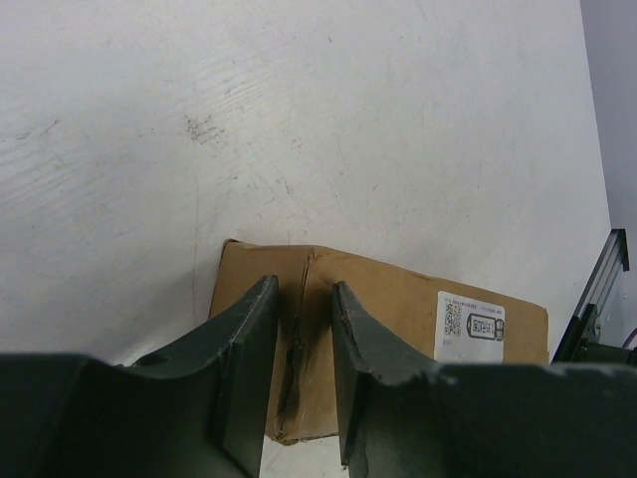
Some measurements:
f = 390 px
[INFO] Euclidean distance to the white printed label at pixel column 470, row 324 from fingertips: 119mm
